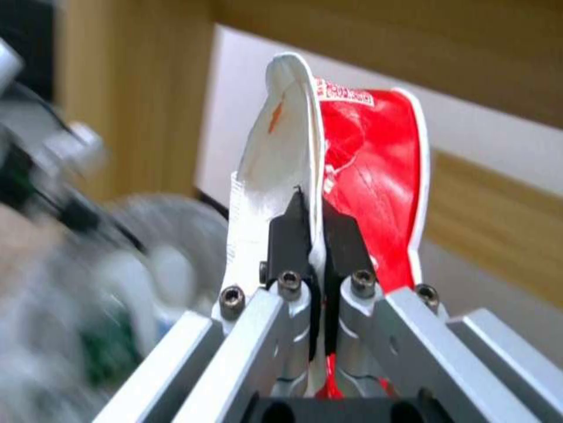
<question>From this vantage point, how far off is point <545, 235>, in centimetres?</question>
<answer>32</answer>
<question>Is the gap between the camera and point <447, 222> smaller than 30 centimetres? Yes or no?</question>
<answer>no</answer>
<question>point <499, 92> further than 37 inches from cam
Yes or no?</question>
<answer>no</answer>
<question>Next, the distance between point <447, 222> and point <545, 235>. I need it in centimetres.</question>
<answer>10</answer>
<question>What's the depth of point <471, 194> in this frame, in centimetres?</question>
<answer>36</answer>
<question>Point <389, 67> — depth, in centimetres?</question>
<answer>47</answer>
